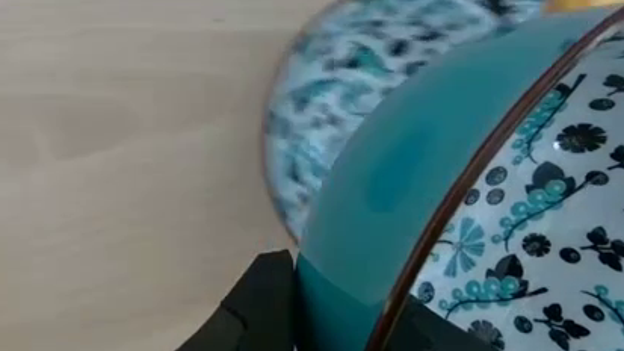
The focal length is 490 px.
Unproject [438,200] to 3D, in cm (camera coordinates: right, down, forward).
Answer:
(1.7, 0.3, 6.8)

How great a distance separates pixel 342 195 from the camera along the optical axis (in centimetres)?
8.9

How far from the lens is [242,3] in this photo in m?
0.222

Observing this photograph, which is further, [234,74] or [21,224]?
[234,74]

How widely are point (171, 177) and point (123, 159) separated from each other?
23 millimetres

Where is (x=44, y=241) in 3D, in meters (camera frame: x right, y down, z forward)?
(-0.114, 0.028, 0.196)

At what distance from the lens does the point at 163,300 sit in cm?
21.6

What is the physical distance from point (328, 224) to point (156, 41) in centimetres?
15.5

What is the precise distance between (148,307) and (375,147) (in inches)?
6.47

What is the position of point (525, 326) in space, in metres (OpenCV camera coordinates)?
(0.064, 0.045, 0.156)

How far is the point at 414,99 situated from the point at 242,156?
0.146 m

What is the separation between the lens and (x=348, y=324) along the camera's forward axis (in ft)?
0.240

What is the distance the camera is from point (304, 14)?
0.767ft

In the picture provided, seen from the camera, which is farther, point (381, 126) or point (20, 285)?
point (20, 285)

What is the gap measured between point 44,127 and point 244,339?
6.73 inches

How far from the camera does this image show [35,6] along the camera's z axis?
190 mm

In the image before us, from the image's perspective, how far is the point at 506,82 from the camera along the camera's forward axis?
0.074m

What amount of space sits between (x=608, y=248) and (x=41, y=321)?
0.692 ft

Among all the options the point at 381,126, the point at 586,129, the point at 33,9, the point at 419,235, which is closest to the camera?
the point at 419,235

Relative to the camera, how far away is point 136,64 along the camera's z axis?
206 millimetres

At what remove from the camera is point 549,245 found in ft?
0.516

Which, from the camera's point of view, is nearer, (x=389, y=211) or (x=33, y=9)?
(x=389, y=211)

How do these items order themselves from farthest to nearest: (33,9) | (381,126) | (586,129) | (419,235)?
(33,9) → (586,129) → (381,126) → (419,235)
